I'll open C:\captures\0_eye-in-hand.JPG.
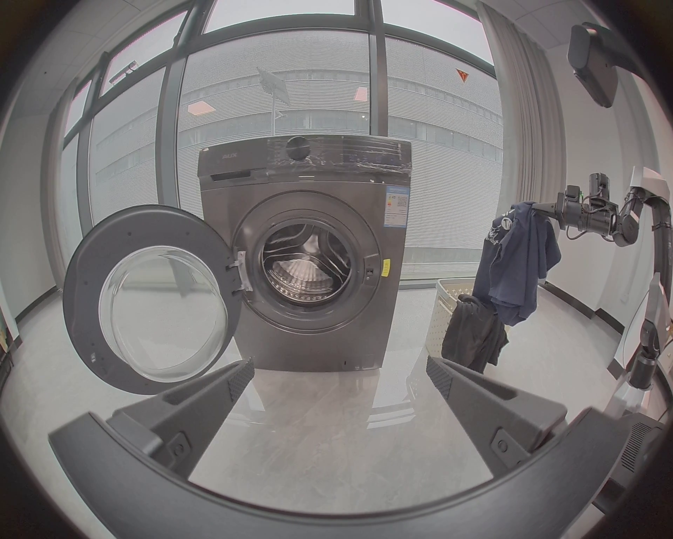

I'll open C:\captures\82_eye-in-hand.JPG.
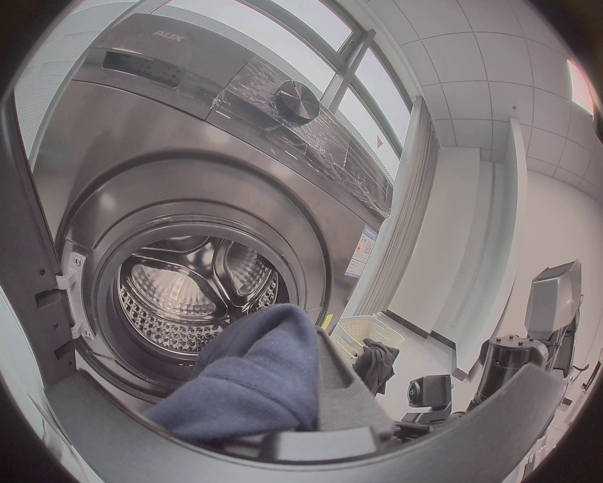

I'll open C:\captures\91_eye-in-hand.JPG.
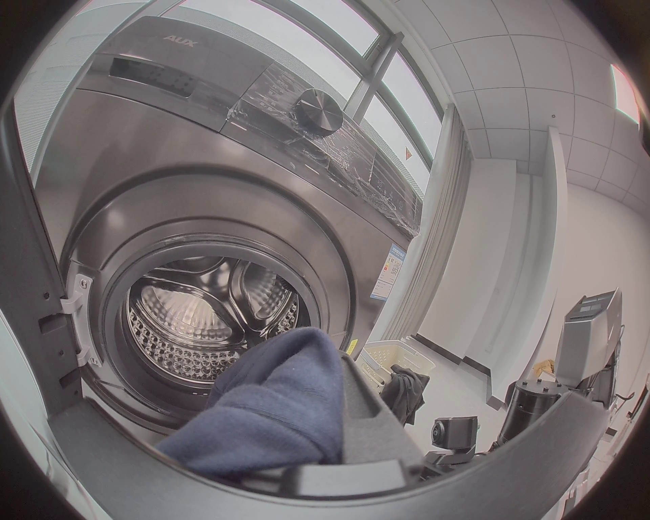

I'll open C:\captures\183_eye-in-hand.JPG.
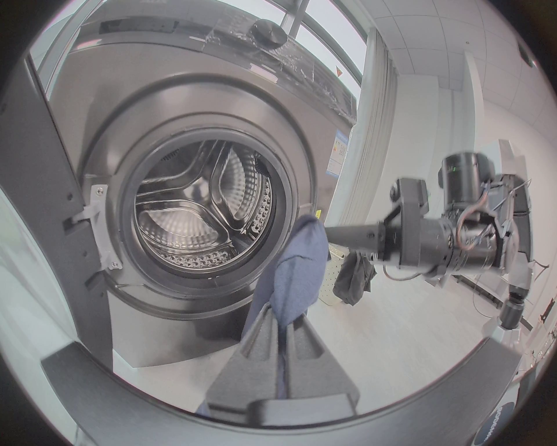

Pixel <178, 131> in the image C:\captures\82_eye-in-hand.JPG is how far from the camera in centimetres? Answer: 11.8 cm, roughly.
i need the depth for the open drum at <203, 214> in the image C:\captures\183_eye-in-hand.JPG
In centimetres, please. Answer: That's 49.5 cm.
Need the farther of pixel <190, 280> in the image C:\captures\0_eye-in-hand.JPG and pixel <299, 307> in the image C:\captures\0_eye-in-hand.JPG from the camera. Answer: Pixel <299, 307> in the image C:\captures\0_eye-in-hand.JPG, I'd say.
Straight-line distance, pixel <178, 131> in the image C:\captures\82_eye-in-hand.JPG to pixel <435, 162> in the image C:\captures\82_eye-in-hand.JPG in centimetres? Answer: Roughly 317.2 cm.
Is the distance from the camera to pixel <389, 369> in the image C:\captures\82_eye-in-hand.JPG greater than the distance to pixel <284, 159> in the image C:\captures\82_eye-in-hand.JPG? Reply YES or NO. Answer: YES
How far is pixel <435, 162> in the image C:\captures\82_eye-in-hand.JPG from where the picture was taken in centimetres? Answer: Roughly 200.2 cm from the viewpoint.
